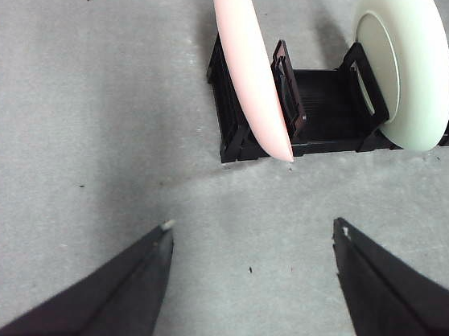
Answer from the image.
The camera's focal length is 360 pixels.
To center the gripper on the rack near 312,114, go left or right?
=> right
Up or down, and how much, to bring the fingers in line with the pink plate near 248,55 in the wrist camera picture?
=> up: 3.8 cm
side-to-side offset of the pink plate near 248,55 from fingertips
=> left: 0.5 cm
